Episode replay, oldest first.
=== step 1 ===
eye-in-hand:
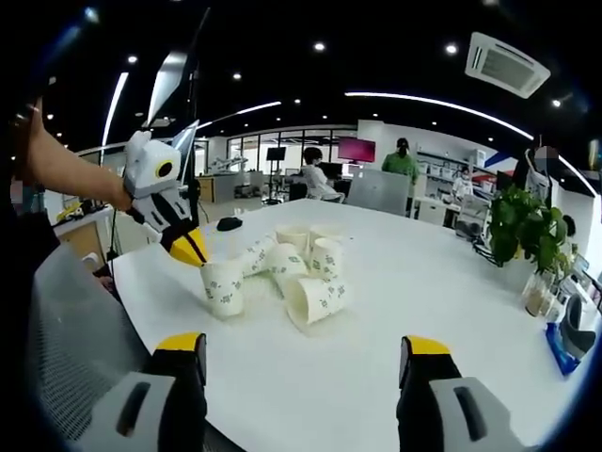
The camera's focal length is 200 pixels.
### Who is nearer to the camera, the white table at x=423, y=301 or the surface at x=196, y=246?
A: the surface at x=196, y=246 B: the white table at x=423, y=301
A

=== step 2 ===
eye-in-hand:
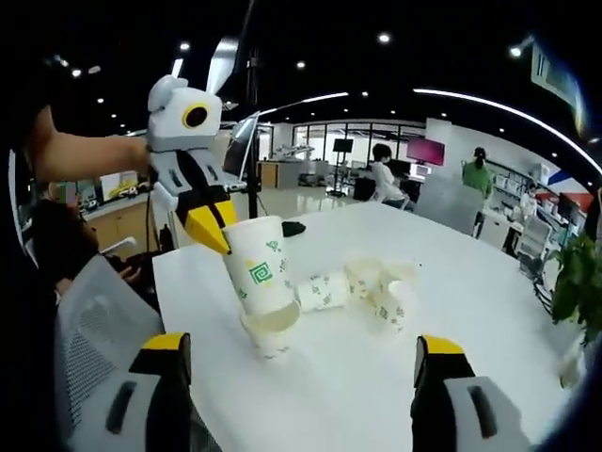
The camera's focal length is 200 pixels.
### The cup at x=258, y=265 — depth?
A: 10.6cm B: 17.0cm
B

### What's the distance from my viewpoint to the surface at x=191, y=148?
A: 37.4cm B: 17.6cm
B

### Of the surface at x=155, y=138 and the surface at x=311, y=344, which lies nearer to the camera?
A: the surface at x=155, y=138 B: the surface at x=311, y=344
A

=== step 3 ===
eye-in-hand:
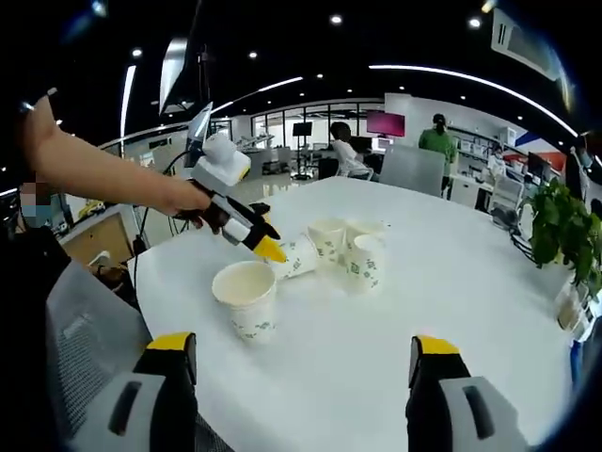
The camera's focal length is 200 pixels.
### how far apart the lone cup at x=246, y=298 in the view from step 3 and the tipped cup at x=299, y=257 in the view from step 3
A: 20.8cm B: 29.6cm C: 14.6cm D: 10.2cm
C

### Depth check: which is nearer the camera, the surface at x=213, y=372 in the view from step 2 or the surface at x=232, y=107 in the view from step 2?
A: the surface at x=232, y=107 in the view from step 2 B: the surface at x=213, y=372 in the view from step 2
B

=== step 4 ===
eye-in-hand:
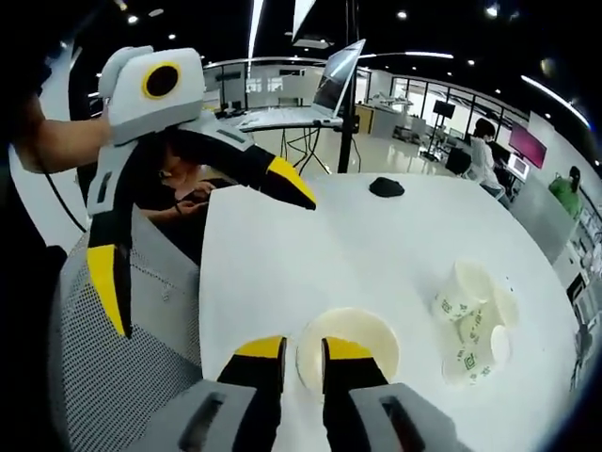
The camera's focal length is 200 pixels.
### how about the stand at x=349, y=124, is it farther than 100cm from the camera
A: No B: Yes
A

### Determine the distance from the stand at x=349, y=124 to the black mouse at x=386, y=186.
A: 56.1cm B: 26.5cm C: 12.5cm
B

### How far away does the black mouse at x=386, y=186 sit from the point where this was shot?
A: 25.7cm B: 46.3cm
B

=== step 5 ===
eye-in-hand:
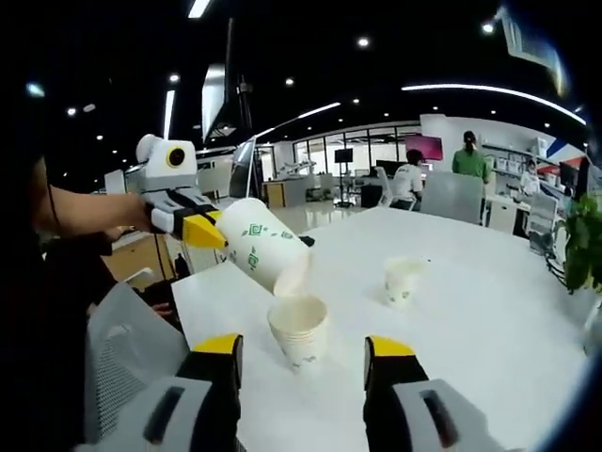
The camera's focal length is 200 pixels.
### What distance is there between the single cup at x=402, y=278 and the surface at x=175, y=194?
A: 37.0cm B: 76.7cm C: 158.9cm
A

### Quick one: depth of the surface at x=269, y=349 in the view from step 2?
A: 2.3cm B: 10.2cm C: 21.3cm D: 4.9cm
C

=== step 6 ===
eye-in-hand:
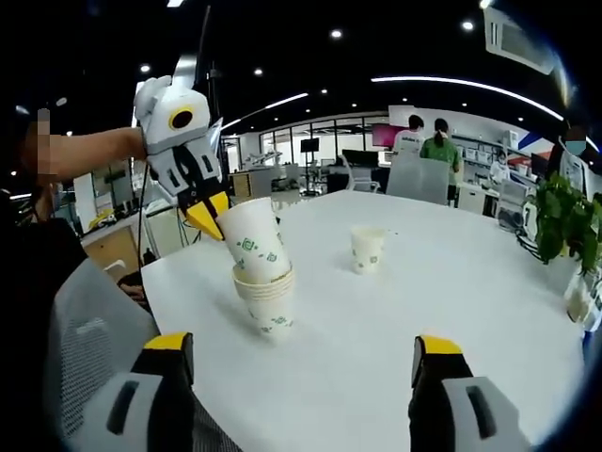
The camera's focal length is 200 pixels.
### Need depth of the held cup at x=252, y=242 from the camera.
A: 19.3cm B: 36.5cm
A

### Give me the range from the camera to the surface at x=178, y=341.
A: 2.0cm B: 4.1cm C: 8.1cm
C

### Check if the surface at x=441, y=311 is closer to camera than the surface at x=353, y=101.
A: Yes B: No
A

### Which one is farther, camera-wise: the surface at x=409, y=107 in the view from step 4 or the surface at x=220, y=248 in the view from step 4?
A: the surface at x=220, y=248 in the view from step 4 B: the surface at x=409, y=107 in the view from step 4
B

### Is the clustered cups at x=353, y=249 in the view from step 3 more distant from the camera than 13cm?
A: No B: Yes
B

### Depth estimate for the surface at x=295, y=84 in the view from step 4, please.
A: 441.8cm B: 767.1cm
A

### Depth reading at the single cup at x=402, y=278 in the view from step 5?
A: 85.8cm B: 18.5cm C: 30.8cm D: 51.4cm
C

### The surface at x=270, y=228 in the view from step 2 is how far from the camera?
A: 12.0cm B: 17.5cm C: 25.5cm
B

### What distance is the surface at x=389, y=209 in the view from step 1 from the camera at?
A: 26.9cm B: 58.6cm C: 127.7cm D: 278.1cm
C

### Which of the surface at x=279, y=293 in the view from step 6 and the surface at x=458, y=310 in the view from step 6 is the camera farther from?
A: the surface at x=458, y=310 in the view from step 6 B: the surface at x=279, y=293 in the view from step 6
A

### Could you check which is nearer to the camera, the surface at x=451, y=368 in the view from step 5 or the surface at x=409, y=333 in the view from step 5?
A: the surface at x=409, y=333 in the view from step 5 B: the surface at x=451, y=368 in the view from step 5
B

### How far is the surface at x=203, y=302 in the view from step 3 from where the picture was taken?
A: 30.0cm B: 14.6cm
A

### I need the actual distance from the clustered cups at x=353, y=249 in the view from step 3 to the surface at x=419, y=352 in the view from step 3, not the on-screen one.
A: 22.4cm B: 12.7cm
A

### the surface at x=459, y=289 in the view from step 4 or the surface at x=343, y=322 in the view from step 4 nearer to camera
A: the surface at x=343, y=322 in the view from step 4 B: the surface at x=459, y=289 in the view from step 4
A

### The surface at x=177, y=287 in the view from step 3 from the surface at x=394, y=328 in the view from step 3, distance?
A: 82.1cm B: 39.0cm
B

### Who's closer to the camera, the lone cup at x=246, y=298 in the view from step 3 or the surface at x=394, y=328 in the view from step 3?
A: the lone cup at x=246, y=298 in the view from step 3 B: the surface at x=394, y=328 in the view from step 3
A

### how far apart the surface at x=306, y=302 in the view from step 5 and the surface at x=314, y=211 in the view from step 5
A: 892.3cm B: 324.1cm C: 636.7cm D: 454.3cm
D

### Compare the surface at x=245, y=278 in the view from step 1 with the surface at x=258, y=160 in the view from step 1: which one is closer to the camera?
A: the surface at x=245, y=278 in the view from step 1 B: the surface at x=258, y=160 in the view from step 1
A

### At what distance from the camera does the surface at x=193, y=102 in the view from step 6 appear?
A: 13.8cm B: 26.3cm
A

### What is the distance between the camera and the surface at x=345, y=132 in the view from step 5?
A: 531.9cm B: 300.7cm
A

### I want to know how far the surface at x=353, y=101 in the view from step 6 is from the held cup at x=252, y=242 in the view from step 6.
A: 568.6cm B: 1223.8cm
A

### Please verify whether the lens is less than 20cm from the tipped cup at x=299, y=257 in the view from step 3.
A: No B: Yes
A

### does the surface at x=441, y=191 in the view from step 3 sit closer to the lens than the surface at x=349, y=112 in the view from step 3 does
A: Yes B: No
A

